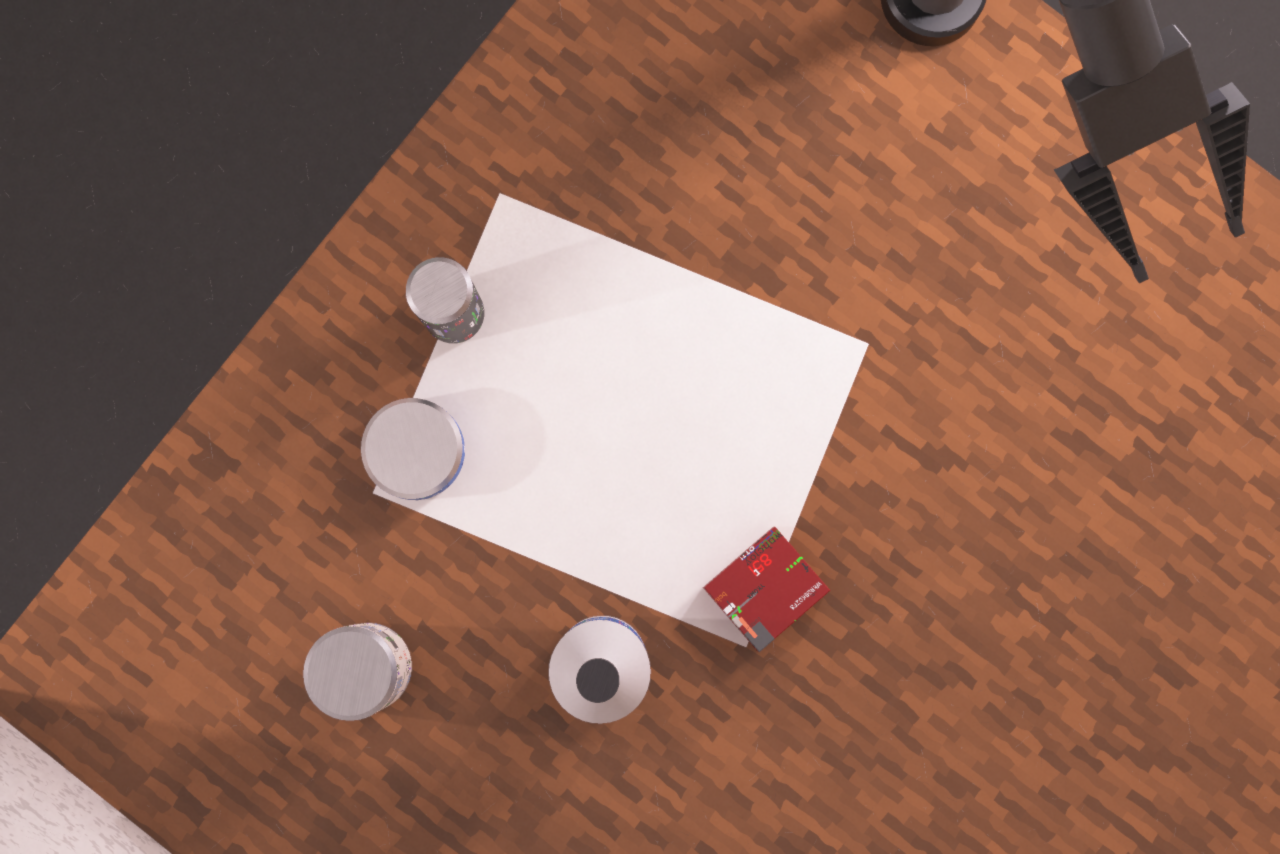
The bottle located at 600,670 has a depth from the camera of 127 cm.
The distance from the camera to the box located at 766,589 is 155 cm.
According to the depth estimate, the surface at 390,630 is 156 cm from the camera.
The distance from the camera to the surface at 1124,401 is 159 cm.
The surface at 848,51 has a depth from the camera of 162 cm.
